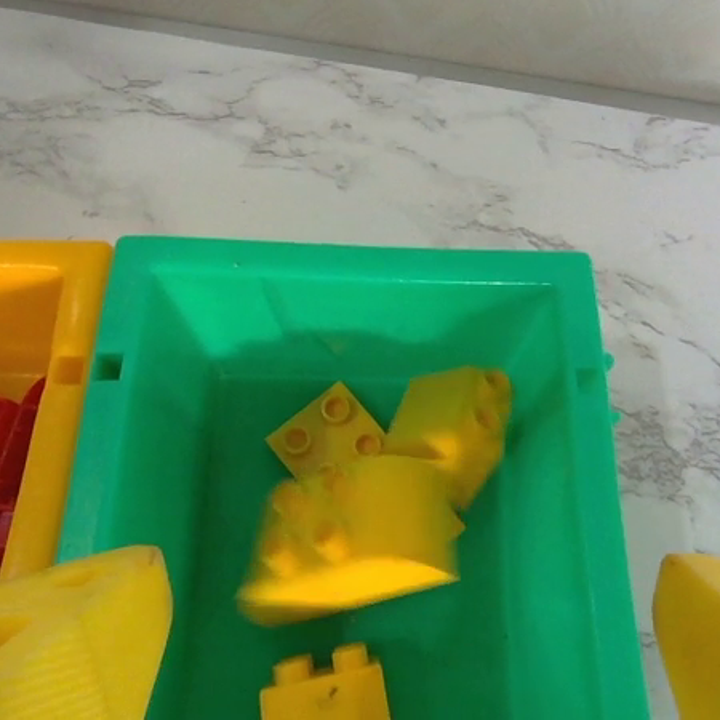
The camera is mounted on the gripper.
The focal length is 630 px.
To push the rt green bin at [223, 335] aside, should the gripper travel along the left or right part of the frame? Left
A scan reads the image's pixels row by row starting from the top. Which does it reach first, the yellow lego at [348, 692] or the yellow-orange lego at [333, 431]? The yellow-orange lego
